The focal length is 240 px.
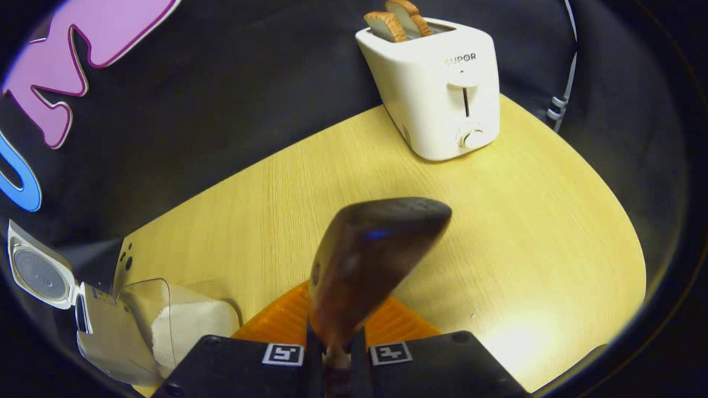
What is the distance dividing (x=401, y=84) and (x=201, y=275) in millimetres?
439

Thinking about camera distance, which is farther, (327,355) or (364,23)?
(364,23)

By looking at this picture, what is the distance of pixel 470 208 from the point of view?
247mm

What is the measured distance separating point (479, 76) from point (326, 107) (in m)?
0.273

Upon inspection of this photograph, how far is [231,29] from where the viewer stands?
197 mm

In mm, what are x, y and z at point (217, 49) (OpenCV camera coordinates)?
(-178, -226, 214)

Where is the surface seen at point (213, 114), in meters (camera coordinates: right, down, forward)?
(-0.224, -0.152, 0.307)

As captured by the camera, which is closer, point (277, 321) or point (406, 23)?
point (277, 321)

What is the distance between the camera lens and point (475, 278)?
0.203 metres

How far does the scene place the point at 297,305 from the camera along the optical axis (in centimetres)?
10.9

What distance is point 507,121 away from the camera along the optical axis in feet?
0.951

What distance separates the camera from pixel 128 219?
0.426 metres

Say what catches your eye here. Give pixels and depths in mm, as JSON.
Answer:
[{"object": "wooden spoon", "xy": [369, 256], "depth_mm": 61}, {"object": "desk", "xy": [516, 241], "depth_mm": 204}]

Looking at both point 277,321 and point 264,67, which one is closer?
point 277,321

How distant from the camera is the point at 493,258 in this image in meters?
0.206

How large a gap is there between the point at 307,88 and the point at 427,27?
0.713 feet

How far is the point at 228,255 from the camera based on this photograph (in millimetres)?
333

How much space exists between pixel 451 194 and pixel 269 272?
0.856 feet
